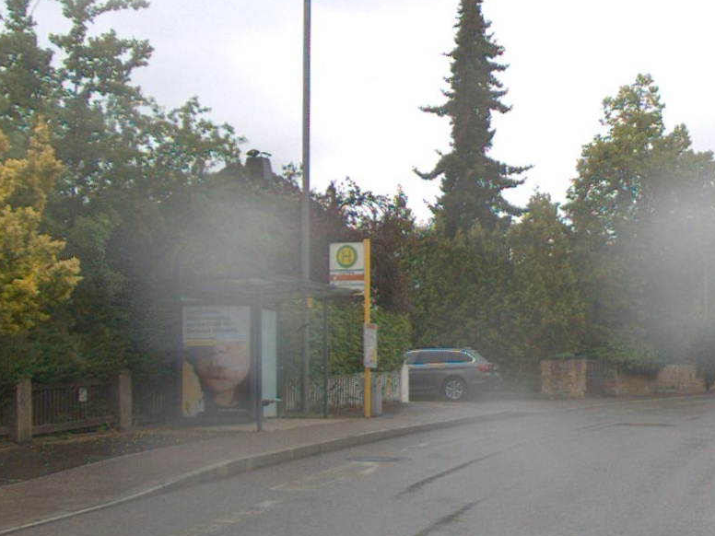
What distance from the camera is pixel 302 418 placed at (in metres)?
27.9

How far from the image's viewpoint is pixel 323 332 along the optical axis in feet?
102

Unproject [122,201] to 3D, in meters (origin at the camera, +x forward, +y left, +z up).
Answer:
(22.02, 3.32, 0.89)

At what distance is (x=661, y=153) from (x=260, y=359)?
32386 mm

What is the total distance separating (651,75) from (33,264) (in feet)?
137

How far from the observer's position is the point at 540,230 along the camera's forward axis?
4771 cm

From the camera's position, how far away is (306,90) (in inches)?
1183

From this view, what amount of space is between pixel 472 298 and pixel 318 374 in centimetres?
1822

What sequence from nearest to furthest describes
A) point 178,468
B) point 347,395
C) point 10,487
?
point 10,487, point 178,468, point 347,395

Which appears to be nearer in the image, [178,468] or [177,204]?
[178,468]

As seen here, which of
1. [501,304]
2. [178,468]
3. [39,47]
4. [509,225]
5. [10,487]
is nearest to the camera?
[10,487]

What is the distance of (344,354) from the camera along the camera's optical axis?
105 feet

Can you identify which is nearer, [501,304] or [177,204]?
[177,204]

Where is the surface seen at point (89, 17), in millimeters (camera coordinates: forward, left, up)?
(22926, 3871, 3495)

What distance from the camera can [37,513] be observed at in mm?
13922

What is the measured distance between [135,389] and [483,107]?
108ft

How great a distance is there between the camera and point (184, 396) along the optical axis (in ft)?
81.1

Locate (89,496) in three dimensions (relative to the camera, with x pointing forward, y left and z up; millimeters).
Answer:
(15351, 2663, -2195)

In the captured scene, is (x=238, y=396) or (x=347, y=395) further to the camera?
(x=347, y=395)

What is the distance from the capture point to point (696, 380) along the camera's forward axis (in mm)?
57987

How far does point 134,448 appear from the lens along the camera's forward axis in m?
19.5

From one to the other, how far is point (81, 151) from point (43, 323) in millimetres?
2637

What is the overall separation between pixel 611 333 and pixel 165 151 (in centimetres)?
3048
